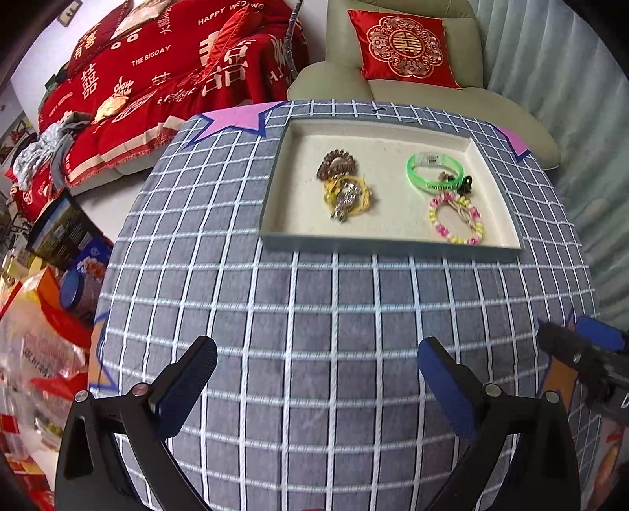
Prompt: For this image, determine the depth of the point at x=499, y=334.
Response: 195 mm

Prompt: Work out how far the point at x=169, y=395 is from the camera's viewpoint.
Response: 63 mm

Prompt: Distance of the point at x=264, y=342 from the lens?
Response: 207 mm

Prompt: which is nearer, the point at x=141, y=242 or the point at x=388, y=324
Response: The point at x=388, y=324

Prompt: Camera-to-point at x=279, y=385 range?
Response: 191 mm

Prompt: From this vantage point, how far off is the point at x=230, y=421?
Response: 176 mm

